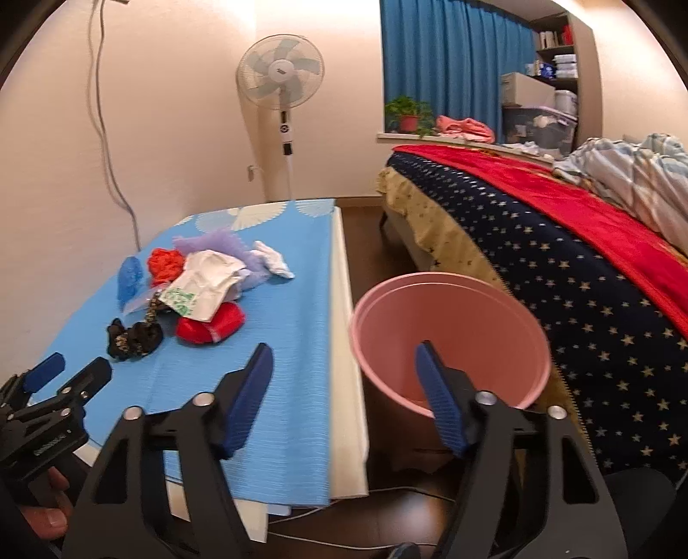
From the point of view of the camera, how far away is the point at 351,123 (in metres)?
1.430

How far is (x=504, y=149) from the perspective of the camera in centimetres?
148.9

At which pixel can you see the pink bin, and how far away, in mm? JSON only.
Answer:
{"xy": [452, 340], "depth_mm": 411}

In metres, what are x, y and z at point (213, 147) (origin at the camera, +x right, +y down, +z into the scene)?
(-0.511, -0.529, 0.848)

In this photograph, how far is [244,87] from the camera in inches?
39.66

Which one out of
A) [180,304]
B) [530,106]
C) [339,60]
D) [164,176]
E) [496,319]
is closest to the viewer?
[180,304]

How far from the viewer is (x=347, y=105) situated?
1.363 m

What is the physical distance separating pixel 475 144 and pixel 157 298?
6.266 ft

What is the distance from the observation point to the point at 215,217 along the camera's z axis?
657 mm

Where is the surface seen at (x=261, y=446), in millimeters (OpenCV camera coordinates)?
(-64, 128, 172)

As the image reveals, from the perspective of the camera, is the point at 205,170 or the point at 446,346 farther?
the point at 205,170

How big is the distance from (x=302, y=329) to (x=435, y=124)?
2.144 metres

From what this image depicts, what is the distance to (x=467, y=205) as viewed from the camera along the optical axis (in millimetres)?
448

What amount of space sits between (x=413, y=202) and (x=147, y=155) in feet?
2.553

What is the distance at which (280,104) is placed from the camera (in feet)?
3.787

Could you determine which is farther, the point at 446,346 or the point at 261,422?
the point at 446,346

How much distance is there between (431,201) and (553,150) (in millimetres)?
2005

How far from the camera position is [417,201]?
2.416 ft
